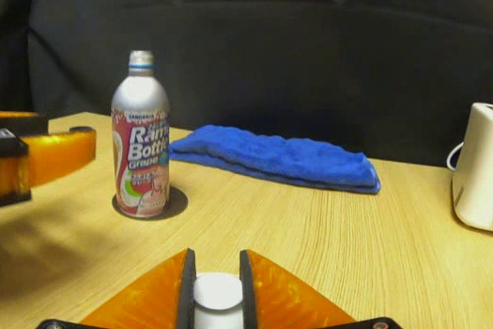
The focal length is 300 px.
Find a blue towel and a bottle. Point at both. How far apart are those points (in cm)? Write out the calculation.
Blue towel: at (300, 162), depth ≈ 44.6 cm
Bottle: at (138, 101), depth ≈ 29.1 cm
Offset across the image ≈ 22.8 cm
Depth offset = 44.6 − 29.1 = 15.5 cm
Straight-line distance = √(offset across the image² + depth offset²) = √(22.8² + 15.5²) = 27.6 cm
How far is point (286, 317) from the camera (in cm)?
8.6
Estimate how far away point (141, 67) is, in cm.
29.6
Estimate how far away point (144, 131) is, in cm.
29.8
